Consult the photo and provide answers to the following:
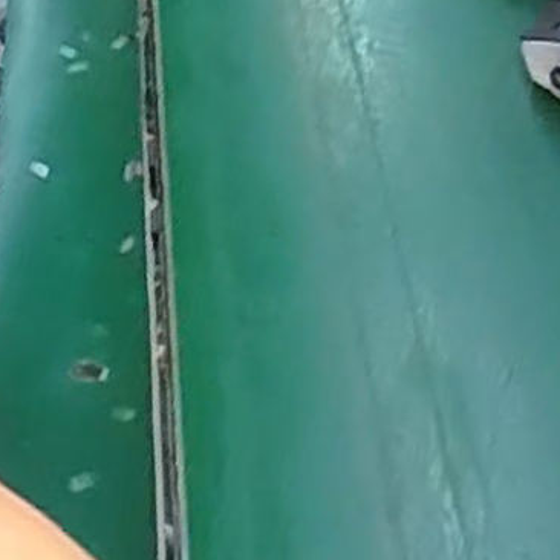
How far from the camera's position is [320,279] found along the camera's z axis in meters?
0.360

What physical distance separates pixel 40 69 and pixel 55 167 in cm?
4.9

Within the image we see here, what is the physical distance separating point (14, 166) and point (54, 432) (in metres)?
0.107

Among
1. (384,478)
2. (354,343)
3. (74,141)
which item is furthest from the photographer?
(74,141)

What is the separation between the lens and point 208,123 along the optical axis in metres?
0.411

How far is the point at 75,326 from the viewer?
0.353 m

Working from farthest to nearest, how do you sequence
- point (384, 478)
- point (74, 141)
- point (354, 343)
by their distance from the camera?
point (74, 141) > point (354, 343) > point (384, 478)

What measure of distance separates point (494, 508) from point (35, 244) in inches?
6.52

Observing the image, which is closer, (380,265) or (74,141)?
(380,265)

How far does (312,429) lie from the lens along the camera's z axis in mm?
324

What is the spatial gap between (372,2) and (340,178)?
93 mm

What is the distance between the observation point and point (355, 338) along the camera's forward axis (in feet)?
1.130

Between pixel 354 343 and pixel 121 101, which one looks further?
pixel 121 101

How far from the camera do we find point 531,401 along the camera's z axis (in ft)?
1.051

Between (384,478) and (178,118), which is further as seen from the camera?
(178,118)

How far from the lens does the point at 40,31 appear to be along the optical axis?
44.4cm

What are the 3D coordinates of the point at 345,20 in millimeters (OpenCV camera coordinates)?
(23, -93, 427)

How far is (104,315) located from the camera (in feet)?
1.163

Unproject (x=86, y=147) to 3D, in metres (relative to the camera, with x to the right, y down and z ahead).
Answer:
(-0.064, -0.044, 0.401)

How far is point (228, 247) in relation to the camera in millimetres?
374

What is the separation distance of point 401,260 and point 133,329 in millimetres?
83

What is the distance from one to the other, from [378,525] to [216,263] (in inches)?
4.23

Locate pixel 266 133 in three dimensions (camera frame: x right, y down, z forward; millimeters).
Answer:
(-4, -49, 401)
